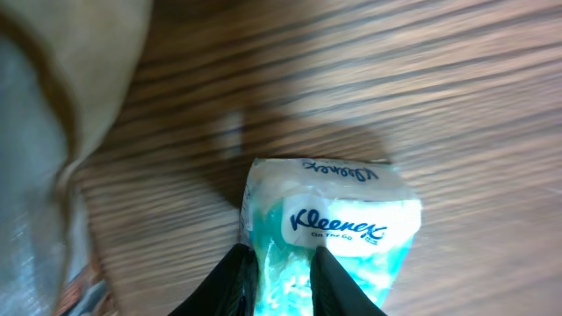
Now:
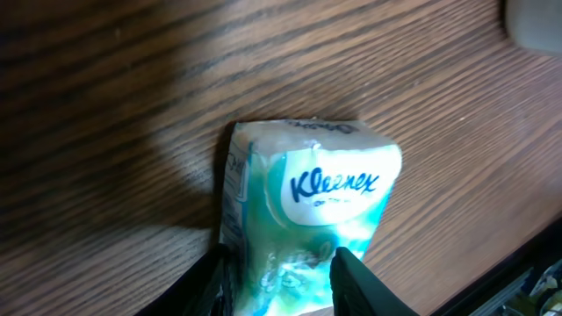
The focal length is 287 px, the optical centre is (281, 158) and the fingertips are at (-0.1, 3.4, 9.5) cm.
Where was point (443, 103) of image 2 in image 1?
[539, 170]
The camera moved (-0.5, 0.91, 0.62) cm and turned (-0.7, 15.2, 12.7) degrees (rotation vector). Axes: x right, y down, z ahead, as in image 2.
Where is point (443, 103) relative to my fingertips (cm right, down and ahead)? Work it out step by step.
Same point in image 1: (539, 170)
Lens distortion: small
With the camera's turn undone = (539, 170) rotated by (0.7, -15.2, -12.7) degrees = (423, 125)
Shift in y = 125 − 103 = 22 px
Pixels from centre = 125 − 158 = -33 px
Depth = (focal length × move down − pixels from centre × move ahead) / shift = (287 × 0.91 − (-33) × 0.62) / 22 = (261.17 − (-20.46)) / 22 = 281.63 / 22 = 12.8 cm
Right of the camera = (x − centre x) × depth / focal length = (443 − 281) × 12.8 / 287 = 7.2 cm
Down from the camera = (y − centre y) × depth / focal length = (103 − 158) × 12.8 / 287 = -2.5 cm
Offset = (right, down, depth) − fingertips = (7.2, -2.5, 12.8) − (-0.1, 3.4, 9.5) = (7.3, -5.9, 3.3) cm
Would closing now pinch that exact spot? no
